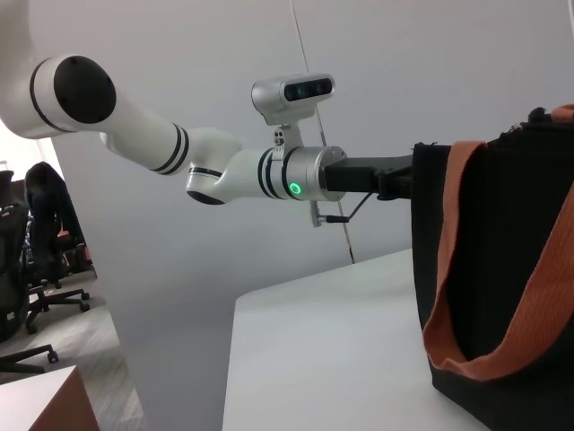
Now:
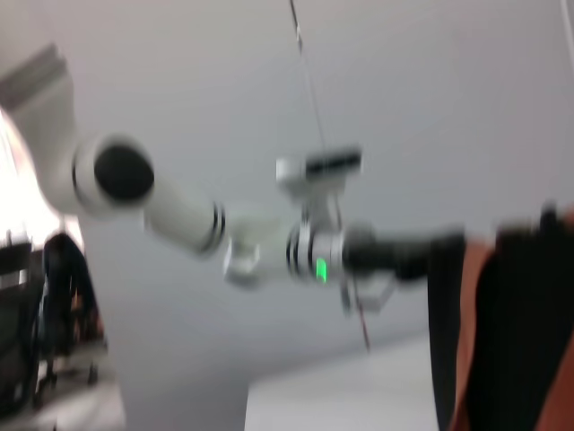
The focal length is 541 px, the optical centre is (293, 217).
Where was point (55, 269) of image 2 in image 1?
[38, 200]
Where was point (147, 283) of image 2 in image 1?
[128, 201]
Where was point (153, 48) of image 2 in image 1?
out of view
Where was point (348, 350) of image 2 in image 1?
[332, 262]
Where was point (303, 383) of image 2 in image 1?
[288, 294]
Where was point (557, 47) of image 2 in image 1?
out of view
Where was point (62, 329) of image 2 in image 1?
[50, 259]
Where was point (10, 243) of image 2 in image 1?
out of view
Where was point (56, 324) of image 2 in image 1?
[44, 254]
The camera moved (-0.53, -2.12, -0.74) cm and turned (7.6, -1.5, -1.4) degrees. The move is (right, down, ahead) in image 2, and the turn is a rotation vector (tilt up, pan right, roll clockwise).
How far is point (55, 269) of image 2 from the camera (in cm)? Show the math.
Match in image 1: (38, 200)
Lens distortion: small
With the camera's turn undone = (38, 200) rotated by (-7.6, 1.5, 1.4) degrees = (54, 266)
Shift in y = 266 - 269 = -3 px, too small to triangulate
Depth by eye ≈ 360.2 cm
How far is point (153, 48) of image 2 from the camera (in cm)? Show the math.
Match in image 1: out of view, so can't triangulate
Depth by eye ≈ 80.8 cm
